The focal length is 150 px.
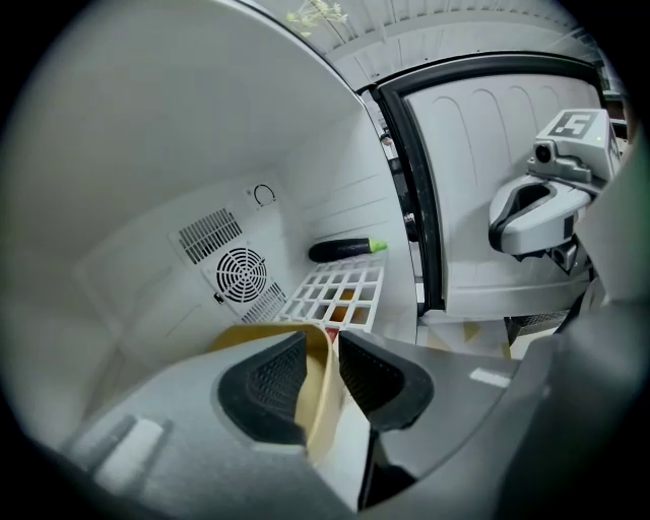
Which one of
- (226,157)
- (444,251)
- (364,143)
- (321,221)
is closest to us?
(226,157)

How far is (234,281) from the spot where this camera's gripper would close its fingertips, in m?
0.163

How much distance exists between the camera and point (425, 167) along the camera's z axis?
0.580 feet

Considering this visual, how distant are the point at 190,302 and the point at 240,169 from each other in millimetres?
200

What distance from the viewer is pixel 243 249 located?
220 millimetres

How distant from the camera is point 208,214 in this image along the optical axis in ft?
0.593

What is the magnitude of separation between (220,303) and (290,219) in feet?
0.669

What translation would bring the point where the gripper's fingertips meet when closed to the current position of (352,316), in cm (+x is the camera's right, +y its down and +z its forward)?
(3.0, 2.1, 7.6)

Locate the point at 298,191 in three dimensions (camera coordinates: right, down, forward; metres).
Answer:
(-0.050, -0.132, 0.288)

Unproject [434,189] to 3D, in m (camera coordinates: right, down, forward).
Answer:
(0.164, -0.102, 0.188)

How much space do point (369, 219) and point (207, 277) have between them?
26.9cm

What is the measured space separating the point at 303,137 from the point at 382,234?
213 millimetres

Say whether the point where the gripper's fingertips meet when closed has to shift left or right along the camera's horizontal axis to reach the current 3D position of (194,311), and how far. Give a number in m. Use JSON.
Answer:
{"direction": "left", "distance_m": 0.168}

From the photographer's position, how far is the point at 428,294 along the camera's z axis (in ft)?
0.936

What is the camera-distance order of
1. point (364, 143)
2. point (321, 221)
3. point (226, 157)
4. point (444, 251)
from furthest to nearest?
point (321, 221)
point (444, 251)
point (364, 143)
point (226, 157)

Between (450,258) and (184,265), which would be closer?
(184,265)

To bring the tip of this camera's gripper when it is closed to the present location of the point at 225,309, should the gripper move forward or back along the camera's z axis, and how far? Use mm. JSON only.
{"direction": "forward", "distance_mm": 77}

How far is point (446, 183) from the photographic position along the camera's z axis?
6.91 inches

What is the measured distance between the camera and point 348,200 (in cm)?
26.2

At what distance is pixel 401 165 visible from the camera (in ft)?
0.643

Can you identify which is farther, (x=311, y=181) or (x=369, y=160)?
(x=311, y=181)

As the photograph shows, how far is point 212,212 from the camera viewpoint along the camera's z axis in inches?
7.30

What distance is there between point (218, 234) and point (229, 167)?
0.093 m

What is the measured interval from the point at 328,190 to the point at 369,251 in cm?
13.3

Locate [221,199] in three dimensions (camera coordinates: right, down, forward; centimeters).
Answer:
(-15.1, -8.7, 19.7)

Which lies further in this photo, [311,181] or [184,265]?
[311,181]

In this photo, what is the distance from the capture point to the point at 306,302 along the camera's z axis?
24.3 cm
